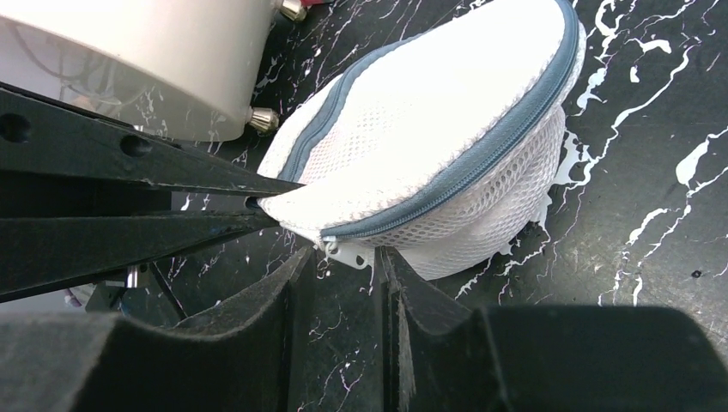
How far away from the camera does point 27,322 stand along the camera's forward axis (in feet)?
0.107

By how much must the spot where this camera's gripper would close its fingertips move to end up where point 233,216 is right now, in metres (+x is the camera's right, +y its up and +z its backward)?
(-0.046, 0.014, -0.005)

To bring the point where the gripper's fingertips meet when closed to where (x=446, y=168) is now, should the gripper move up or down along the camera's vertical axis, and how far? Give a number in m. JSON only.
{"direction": "up", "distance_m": 0.031}

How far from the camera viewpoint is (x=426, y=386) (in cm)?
6.1

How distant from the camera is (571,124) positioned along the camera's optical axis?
0.782ft

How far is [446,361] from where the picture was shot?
0.162ft

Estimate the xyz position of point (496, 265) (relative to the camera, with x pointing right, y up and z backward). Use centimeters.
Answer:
(8.7, -3.7, -24.3)

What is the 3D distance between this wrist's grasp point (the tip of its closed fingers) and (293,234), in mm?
200

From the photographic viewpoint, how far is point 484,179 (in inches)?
5.25

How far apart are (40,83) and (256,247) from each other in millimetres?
218

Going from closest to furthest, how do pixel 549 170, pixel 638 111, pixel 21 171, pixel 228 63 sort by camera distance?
pixel 21 171, pixel 549 170, pixel 638 111, pixel 228 63

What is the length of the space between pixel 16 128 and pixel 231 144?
0.317 meters

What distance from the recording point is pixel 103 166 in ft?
0.402

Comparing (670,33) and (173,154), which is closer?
(173,154)

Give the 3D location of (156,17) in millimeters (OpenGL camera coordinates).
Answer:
(-136, 126, -241)

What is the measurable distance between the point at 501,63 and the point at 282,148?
0.136 m

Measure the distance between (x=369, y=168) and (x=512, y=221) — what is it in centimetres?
9.4

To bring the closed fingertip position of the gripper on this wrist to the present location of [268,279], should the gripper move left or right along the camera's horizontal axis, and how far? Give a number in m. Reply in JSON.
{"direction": "left", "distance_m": 0.019}

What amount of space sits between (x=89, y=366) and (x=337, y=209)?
0.343 ft

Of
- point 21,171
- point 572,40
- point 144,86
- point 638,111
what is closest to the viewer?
point 21,171

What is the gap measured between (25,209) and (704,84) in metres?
0.320

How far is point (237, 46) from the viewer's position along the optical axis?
30.6 cm

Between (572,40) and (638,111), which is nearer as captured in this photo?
(572,40)

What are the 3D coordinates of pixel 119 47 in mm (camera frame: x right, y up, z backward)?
(-151, 100, -227)

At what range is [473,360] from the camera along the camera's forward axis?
46 millimetres

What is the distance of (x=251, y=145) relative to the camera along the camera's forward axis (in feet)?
1.294

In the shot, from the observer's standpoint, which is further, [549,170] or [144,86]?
[144,86]
